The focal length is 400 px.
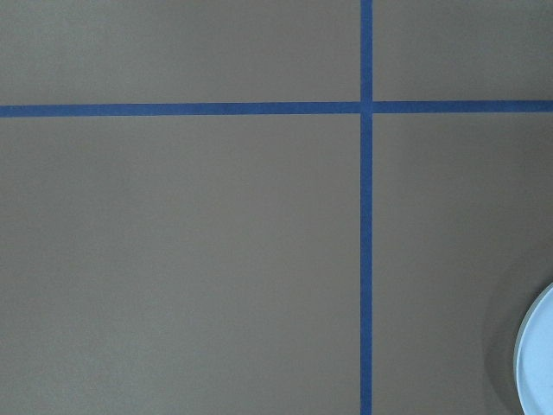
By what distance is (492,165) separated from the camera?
0.34 meters

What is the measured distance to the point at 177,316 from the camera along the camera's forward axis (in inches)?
13.93

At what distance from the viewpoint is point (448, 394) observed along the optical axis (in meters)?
0.35

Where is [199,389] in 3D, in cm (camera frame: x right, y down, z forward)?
(-6.9, 16.0, 35.6)

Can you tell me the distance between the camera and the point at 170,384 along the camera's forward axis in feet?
1.17

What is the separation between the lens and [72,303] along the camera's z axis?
0.36m

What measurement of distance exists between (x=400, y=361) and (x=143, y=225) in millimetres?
255

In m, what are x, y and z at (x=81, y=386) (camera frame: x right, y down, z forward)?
(-0.175, 0.159, 0.359)

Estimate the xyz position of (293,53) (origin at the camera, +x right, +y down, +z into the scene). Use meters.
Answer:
(0.014, -0.133, 0.342)

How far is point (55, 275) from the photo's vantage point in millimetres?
355

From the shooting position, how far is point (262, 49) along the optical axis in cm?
34.2

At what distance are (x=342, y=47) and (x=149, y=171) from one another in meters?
0.20

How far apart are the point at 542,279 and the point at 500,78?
0.18 meters

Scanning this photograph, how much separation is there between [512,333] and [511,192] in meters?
0.12

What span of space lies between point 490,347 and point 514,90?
0.22m

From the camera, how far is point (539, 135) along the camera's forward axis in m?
0.34

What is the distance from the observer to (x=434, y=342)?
349 millimetres

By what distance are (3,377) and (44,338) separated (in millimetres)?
54
